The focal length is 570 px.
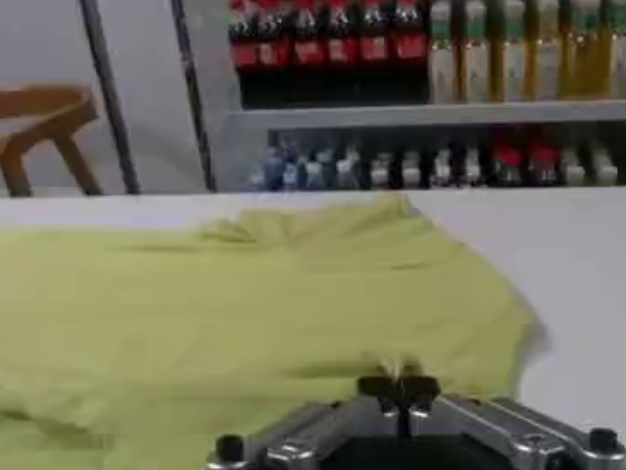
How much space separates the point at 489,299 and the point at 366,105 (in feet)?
3.08

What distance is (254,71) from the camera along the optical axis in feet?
4.29

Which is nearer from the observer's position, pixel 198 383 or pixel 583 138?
pixel 198 383

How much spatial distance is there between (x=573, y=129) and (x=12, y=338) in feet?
4.26

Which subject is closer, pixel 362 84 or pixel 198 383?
pixel 198 383

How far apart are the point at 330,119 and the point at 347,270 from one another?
894 mm

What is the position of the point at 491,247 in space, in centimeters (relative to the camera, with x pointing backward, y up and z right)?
(-41.9, -1.0, 13.6)

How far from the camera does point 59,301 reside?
1.382 ft

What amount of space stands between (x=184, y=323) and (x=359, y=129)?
116.7cm

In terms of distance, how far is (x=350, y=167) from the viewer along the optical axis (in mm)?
1327

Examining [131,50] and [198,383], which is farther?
[131,50]

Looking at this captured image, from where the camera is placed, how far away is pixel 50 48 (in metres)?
2.05

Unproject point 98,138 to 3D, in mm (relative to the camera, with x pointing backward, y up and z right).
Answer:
(-2151, 341, -753)

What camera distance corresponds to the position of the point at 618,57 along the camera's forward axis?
3.581 ft

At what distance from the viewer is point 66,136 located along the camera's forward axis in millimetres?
1544

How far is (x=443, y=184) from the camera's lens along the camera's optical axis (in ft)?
4.15

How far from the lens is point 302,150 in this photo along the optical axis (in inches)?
59.93

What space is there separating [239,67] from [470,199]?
92.2 cm

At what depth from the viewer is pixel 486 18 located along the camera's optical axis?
3.791ft

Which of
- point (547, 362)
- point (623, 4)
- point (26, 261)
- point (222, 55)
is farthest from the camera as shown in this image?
point (222, 55)

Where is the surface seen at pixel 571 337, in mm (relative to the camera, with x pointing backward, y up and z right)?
(-305, -58, 147)

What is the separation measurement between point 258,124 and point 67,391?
1.05 metres

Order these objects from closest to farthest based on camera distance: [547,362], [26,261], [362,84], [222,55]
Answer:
[547,362]
[26,261]
[362,84]
[222,55]
